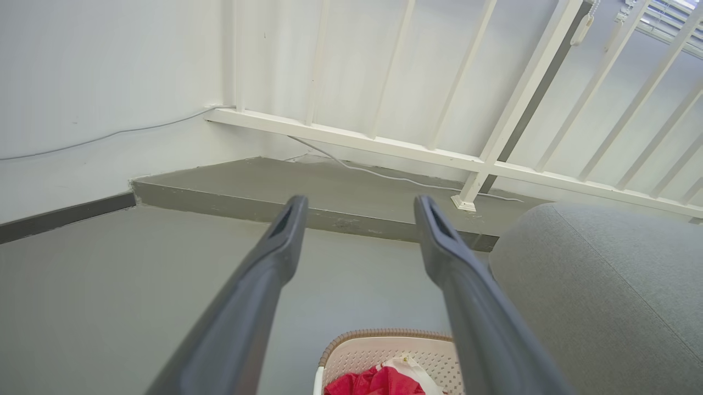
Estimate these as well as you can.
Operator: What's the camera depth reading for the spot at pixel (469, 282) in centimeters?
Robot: 7 cm.
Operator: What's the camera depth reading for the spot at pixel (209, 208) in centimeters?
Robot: 74 cm.
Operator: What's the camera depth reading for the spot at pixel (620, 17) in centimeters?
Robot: 71 cm.
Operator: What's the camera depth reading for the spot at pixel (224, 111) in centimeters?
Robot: 73 cm.
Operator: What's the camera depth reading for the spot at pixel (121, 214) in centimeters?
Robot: 67 cm.
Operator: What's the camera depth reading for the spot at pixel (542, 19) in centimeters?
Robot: 82 cm.
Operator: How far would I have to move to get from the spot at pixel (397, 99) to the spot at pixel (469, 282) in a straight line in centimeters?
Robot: 98 cm.
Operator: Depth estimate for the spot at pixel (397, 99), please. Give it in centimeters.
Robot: 97 cm.
